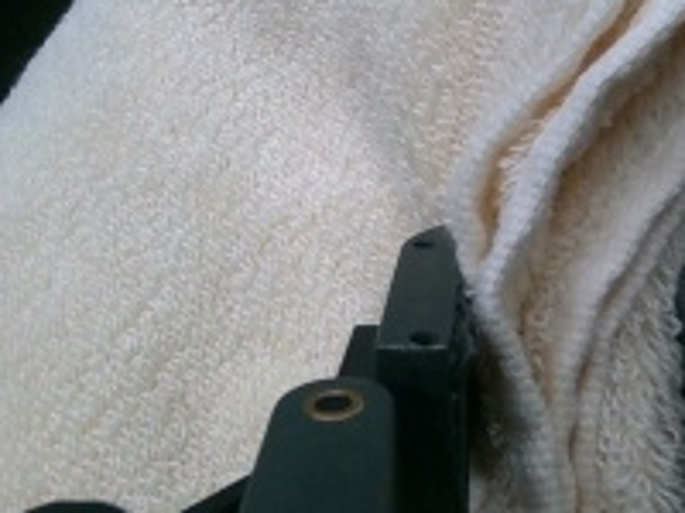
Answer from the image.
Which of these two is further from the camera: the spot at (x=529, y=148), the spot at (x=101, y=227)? The spot at (x=101, y=227).
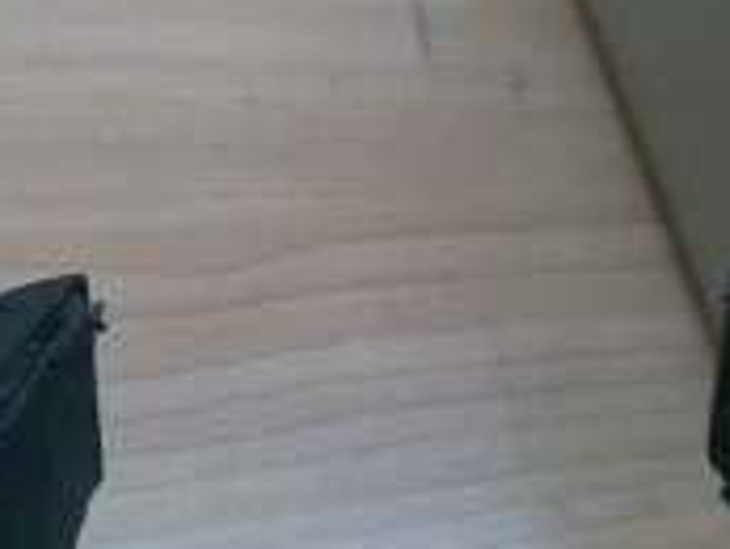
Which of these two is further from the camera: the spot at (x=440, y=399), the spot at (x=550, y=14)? The spot at (x=550, y=14).
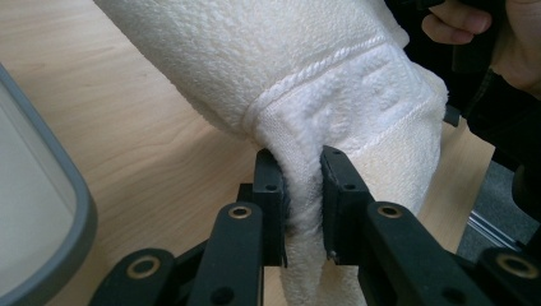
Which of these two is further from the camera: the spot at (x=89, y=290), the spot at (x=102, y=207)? The spot at (x=102, y=207).
